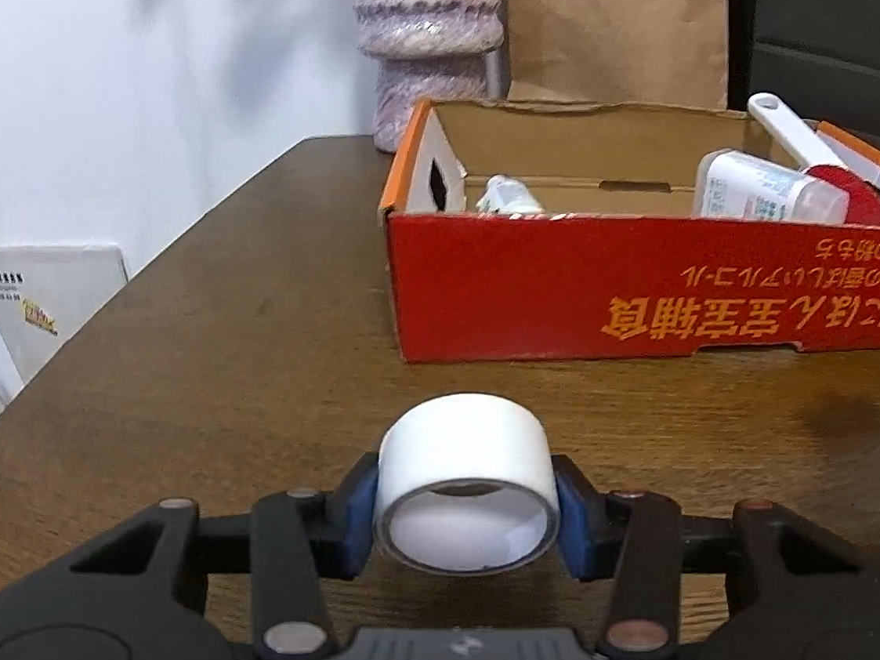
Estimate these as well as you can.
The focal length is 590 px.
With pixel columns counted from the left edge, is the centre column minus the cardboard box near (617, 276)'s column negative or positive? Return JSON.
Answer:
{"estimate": "negative"}
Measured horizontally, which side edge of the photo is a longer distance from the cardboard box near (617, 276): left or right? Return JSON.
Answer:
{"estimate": "left"}
